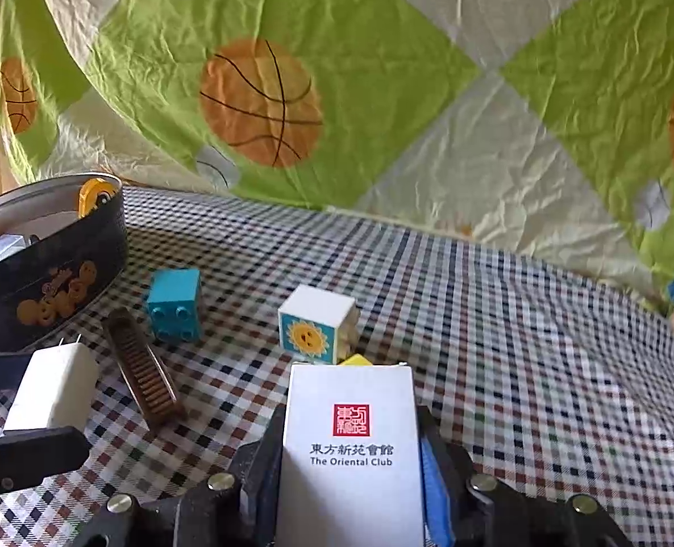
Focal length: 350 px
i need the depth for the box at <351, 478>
8.2 centimetres

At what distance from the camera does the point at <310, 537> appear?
7.1 centimetres

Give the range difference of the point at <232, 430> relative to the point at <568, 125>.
-13.9 centimetres

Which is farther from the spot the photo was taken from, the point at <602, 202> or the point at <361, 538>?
the point at <602, 202>

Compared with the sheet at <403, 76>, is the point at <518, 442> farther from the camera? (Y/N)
N

